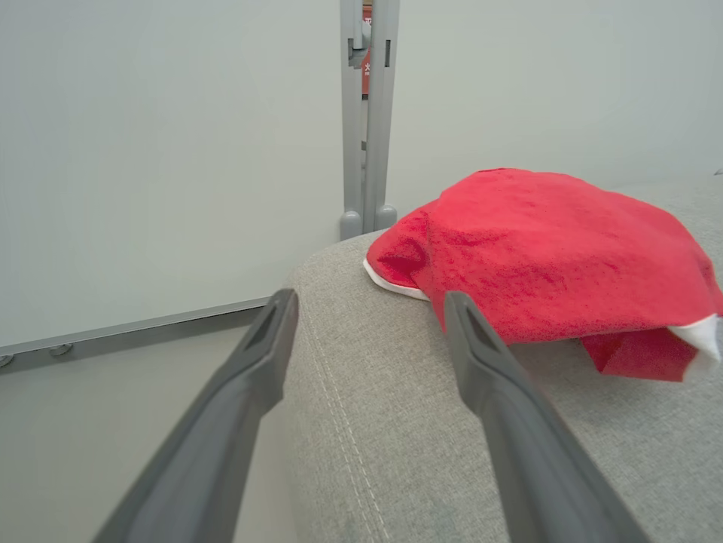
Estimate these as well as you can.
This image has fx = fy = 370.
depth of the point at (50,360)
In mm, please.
Approx. 665 mm.
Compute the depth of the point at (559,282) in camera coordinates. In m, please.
Approx. 0.18 m.
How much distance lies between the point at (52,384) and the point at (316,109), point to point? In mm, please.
Approx. 649 mm.
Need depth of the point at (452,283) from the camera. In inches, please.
Approx. 8 in.
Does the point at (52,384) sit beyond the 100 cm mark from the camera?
Nope.
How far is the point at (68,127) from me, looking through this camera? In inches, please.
Approx. 18 in.
